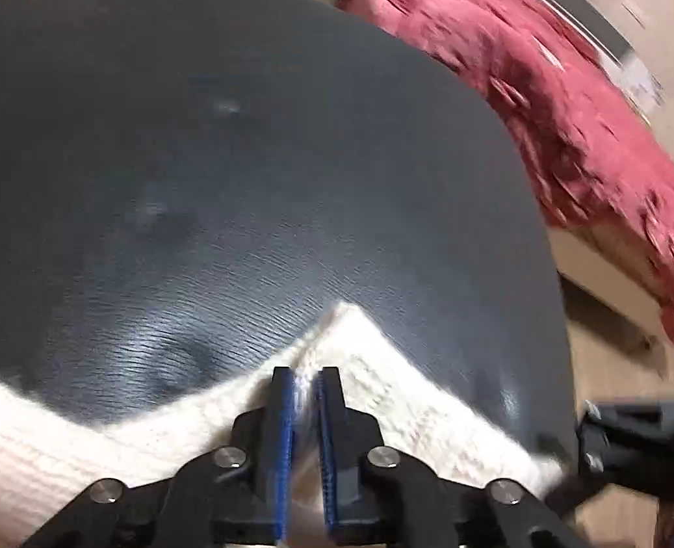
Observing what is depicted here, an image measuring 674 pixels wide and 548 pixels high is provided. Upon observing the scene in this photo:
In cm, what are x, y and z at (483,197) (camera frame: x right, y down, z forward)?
(10.4, -5.4, 26.7)

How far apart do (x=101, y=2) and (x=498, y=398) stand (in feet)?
1.221

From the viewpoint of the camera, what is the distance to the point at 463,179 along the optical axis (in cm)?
26.7

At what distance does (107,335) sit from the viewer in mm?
119

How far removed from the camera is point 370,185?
0.710ft

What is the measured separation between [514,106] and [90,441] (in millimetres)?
828

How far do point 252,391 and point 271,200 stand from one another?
0.292 ft

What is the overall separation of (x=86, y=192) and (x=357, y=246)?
12.4 cm

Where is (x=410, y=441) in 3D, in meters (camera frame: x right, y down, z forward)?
(0.027, 0.059, 0.133)

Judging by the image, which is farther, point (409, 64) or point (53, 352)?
point (409, 64)

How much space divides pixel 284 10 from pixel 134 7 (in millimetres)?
137

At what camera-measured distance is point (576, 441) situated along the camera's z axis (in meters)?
0.192

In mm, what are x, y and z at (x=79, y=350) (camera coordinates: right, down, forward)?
(-85, 26, 111)

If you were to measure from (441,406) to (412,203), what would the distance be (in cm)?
12.0

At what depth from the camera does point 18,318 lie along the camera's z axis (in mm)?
105

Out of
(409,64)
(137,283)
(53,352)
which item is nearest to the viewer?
(53,352)

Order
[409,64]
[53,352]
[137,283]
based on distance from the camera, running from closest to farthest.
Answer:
[53,352], [137,283], [409,64]

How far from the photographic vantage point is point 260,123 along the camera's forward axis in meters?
0.206

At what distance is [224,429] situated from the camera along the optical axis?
11.7 cm

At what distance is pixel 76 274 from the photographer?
0.123 meters

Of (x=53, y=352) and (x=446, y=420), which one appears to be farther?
(x=446, y=420)

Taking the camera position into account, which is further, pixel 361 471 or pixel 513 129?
pixel 513 129

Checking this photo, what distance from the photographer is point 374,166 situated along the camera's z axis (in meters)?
0.227
